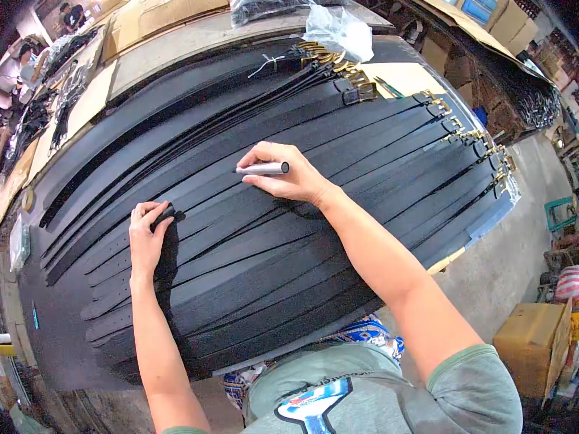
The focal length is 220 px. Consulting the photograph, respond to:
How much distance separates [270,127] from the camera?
41.7 cm

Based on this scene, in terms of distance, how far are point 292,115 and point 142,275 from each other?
0.404 metres

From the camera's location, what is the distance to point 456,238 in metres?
0.358

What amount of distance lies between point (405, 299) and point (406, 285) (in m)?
0.021

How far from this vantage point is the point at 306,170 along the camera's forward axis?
297mm

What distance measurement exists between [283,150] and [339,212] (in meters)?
0.115

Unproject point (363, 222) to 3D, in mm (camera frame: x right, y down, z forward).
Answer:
(102, 7, 295)

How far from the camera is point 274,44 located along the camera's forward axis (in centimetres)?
49.5

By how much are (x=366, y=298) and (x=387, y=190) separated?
0.190 meters

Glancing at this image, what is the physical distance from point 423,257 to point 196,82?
637 mm

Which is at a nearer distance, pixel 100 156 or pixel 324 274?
pixel 324 274

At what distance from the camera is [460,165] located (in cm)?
34.6

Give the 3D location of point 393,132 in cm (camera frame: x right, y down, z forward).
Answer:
(22.6, -18.7, 42.5)

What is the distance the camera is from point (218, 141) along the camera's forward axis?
0.400 m

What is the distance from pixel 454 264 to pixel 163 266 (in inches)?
56.25

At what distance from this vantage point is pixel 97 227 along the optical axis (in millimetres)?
350

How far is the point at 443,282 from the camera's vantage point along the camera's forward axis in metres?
1.095

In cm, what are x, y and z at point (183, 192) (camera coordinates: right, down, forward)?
(-20.1, -4.8, 39.0)

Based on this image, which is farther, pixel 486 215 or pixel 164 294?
pixel 486 215

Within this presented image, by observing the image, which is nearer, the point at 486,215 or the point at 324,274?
the point at 324,274

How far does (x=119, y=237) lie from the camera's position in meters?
0.362
